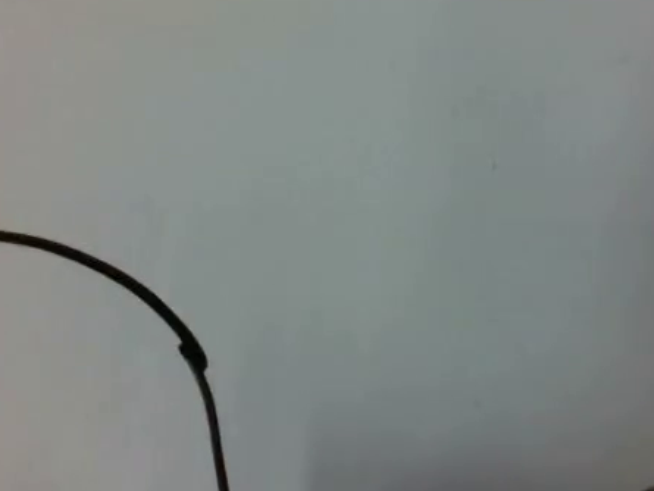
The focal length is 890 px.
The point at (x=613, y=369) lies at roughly 15.5 cm from the camera.
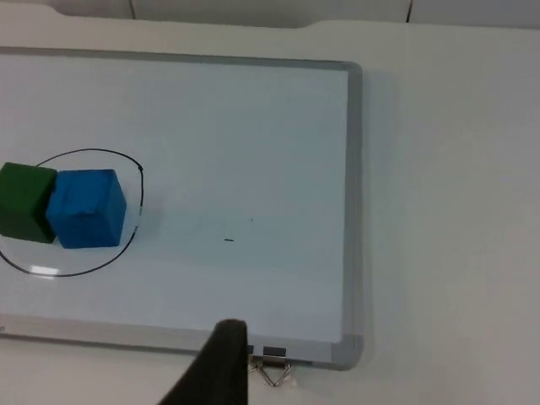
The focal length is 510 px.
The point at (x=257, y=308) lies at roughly 41.9 cm from the camera.
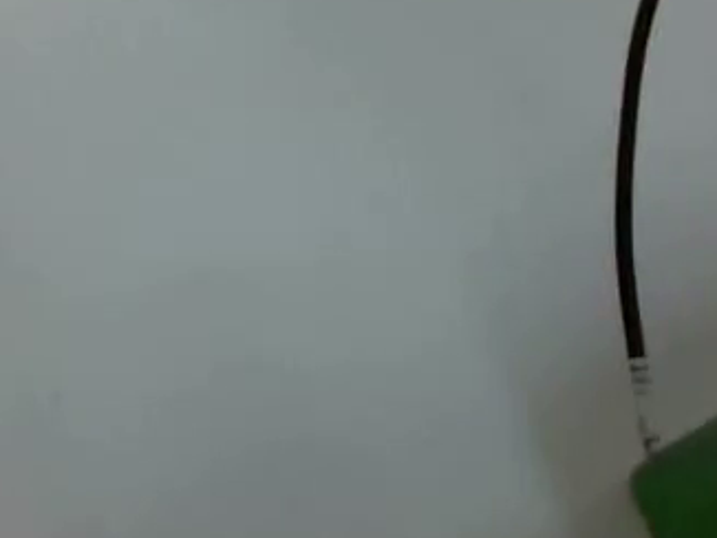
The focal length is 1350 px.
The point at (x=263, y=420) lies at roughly 13.5 cm from the camera.
